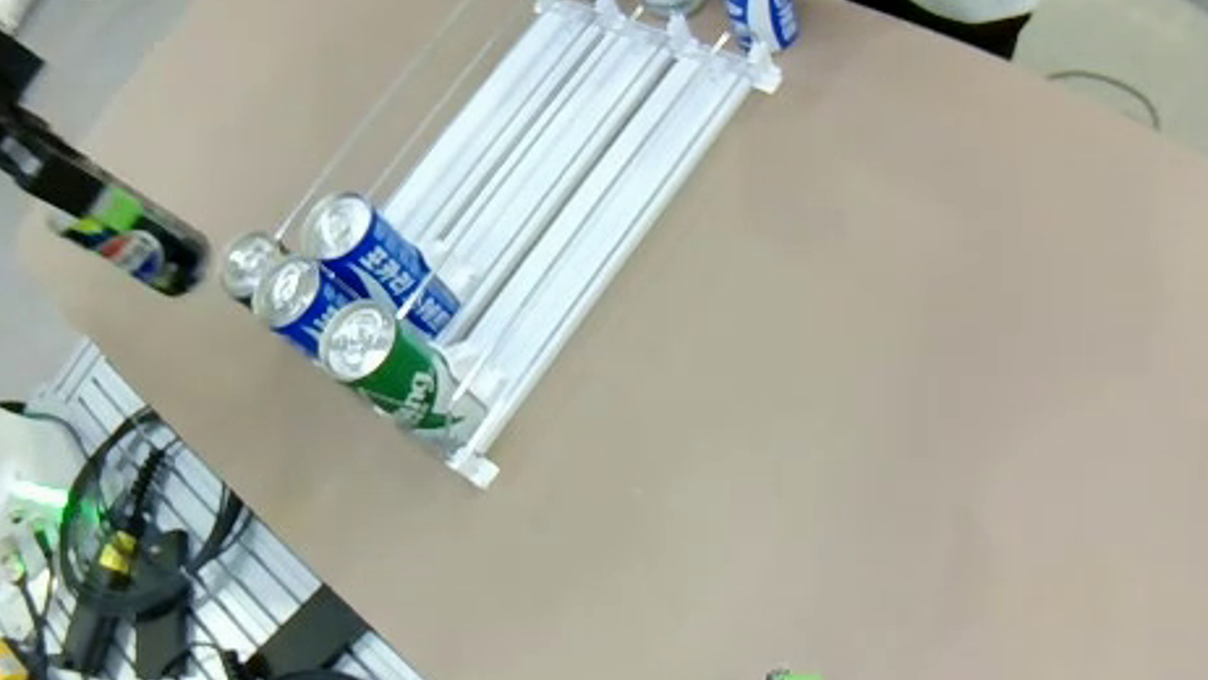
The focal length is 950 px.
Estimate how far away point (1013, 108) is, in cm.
59.6
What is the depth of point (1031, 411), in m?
0.525
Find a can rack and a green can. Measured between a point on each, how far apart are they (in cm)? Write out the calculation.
Can rack: pixel (539, 166), depth ≈ 72.4 cm
Green can: pixel (372, 351), depth ≈ 54.6 cm
Difference in the image plane ≈ 18.3 cm
Depth difference = 72.4 − 54.6 = 17.8 cm
Distance = √(difference in the image plane² + depth difference²) = √(18.3² + 17.8²) = 25.5 cm
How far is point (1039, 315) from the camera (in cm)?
54.3
